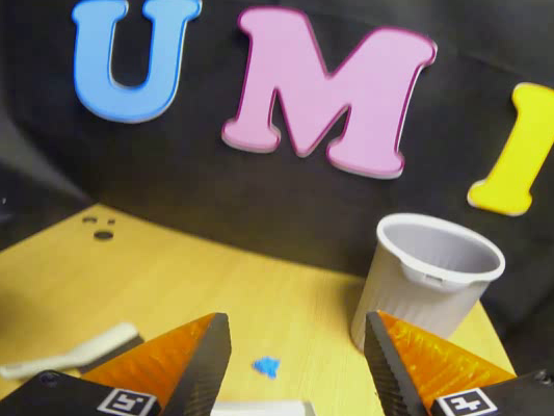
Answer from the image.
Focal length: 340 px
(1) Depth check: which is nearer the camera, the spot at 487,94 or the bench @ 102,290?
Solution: The spot at 487,94
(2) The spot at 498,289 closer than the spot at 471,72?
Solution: No
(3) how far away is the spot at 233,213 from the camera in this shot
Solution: 717 millimeters
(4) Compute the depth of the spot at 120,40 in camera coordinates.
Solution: 514 millimeters
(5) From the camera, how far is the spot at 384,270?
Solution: 471 millimeters
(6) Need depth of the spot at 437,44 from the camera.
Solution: 427 millimeters
